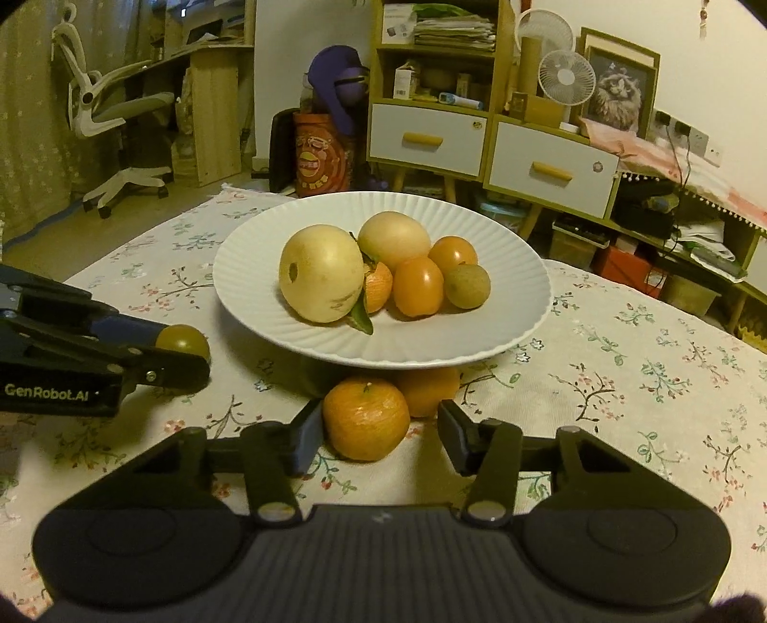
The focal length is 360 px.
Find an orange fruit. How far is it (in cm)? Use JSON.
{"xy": [366, 414], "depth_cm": 13.9}
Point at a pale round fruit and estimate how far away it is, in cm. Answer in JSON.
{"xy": [320, 262], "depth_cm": 16.7}
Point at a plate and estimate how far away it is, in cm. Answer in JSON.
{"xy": [517, 305], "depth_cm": 19.6}
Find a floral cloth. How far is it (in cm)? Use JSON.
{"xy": [616, 364], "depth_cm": 20.3}
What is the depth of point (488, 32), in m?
0.70
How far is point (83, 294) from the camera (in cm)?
14.6
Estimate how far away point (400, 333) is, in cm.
19.7
